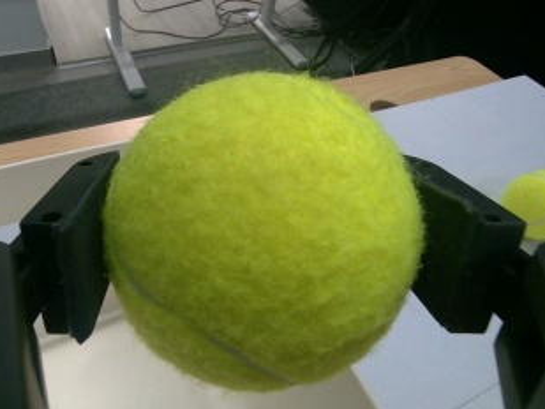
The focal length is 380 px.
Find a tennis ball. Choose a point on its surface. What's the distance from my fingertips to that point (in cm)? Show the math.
Where the fingertips would meet: pixel (242, 195), depth ≈ 10.8 cm
Tennis ball: pixel (263, 233), depth ≈ 5.0 cm
Forward = object depth − fingertip depth = 5.0 − 10.8 = -5.8 cm
Right of the fingertips ≈ 0.0 cm
Down from the fingertips ≈ 0.8 cm
Total distance = √(forward² + right² + down²) = √((-5.8)² + 0.0² + 0.8²) = 5.9 cm
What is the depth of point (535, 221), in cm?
34.8
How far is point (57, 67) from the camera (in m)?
1.650
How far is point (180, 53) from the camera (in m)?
1.844
